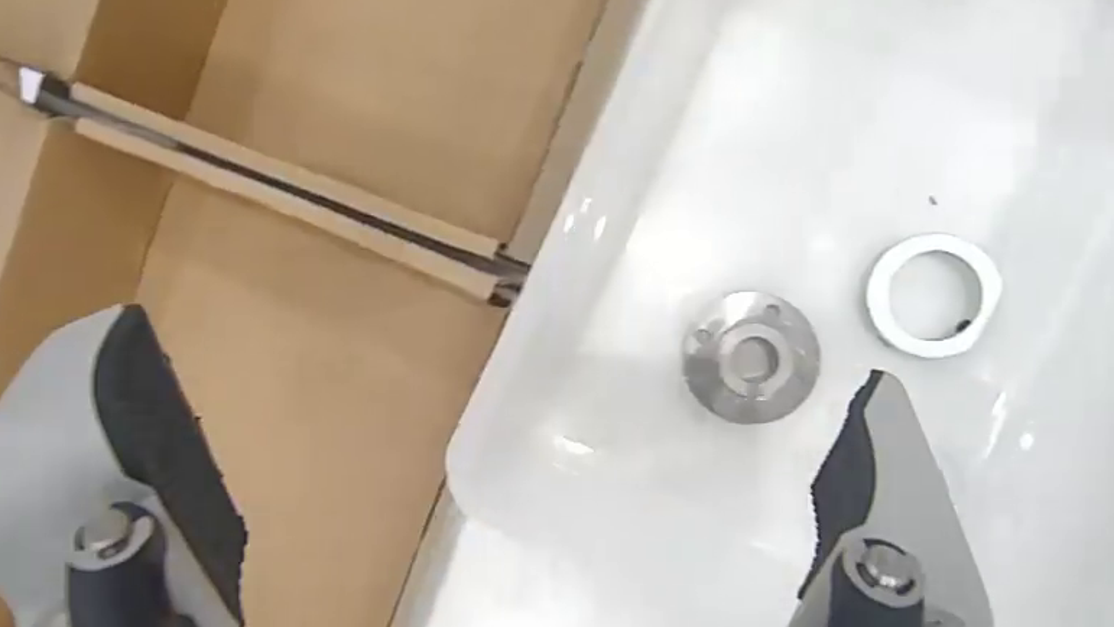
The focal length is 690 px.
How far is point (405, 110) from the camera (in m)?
0.33
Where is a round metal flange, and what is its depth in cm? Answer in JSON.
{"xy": [749, 354], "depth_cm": 28.2}
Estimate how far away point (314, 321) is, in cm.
34.2
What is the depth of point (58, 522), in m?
0.08
